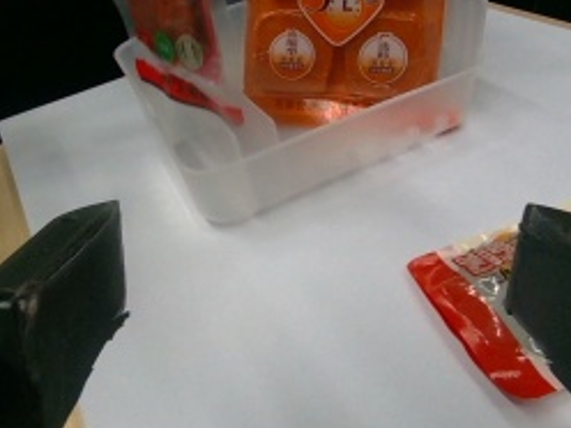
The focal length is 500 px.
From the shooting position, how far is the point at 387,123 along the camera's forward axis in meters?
0.333

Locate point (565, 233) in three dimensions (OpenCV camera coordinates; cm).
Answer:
(4.5, 0.3, 8.2)

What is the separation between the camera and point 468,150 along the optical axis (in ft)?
1.165

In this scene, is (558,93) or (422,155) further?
(558,93)

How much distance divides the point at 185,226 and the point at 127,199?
63 mm

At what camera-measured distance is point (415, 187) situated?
1.093 ft

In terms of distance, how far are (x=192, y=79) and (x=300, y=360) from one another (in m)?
0.170

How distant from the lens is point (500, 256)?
261mm

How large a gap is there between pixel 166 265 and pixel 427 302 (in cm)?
15.5

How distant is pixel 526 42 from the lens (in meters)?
0.467

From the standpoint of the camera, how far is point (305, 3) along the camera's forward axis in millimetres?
365

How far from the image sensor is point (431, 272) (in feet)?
0.877

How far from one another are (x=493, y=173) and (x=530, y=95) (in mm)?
108

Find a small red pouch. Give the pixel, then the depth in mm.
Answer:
[171,8], 272 mm

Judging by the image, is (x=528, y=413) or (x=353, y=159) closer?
(x=528, y=413)

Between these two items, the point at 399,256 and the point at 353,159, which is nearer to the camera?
the point at 399,256

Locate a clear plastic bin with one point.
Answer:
[321, 146]

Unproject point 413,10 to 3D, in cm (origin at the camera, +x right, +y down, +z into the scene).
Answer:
(9.1, -14.5, 35.7)

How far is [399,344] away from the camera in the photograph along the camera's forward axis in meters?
0.247
